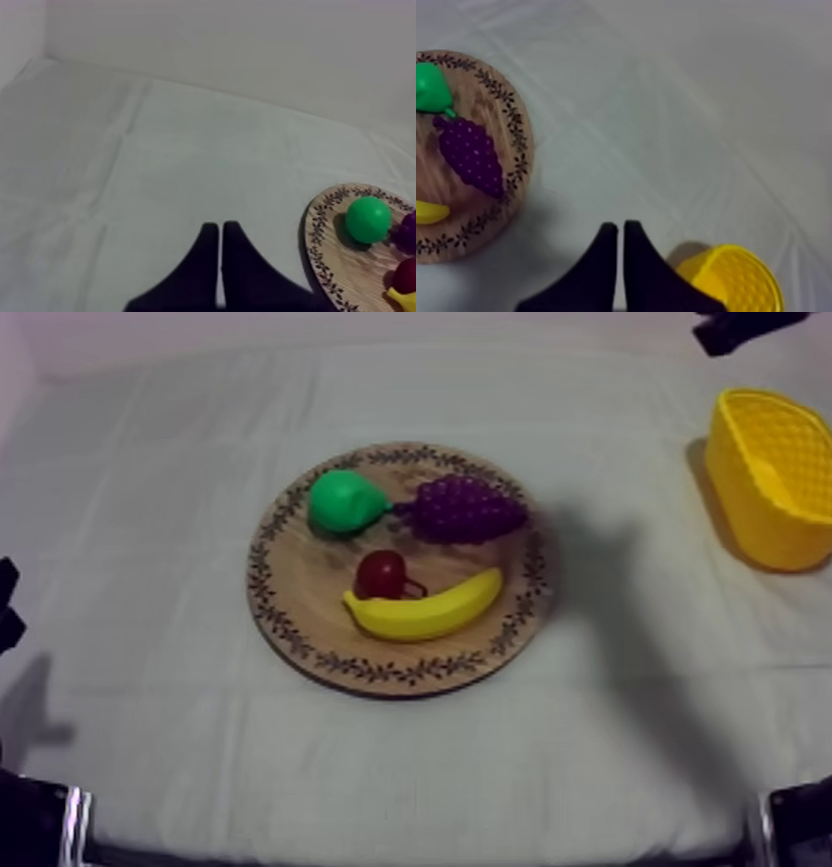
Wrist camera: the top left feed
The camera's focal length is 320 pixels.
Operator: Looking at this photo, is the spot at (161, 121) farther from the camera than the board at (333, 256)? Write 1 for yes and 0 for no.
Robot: 1
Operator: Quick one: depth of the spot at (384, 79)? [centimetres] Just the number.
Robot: 66.0
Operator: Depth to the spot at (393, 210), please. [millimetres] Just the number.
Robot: 483
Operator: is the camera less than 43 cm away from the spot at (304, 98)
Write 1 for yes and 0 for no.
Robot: 0
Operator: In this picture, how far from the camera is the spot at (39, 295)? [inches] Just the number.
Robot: 9.6
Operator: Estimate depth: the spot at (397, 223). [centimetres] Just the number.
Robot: 45.3
